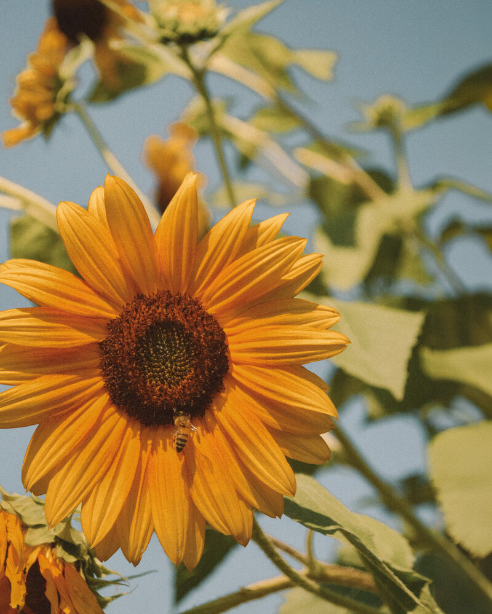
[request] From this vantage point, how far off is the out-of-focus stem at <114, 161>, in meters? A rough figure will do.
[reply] 0.43 m
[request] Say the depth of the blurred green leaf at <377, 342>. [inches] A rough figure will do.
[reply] 15 in
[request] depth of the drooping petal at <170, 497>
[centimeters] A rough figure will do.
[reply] 30 cm
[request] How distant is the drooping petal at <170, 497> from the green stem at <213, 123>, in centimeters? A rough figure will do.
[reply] 18 cm
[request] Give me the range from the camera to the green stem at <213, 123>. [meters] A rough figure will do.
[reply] 0.41 m
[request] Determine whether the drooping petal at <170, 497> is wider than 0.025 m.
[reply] no
